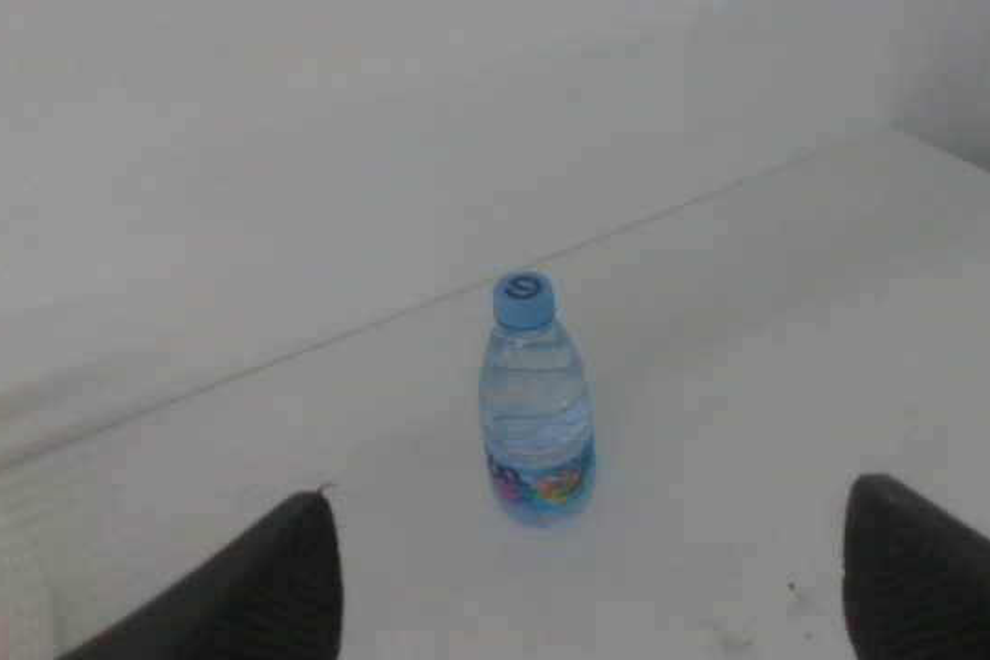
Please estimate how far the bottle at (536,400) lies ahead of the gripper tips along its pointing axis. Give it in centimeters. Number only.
30.1
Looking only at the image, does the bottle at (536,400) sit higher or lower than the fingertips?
higher
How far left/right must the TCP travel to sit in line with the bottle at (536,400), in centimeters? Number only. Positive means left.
+2.0
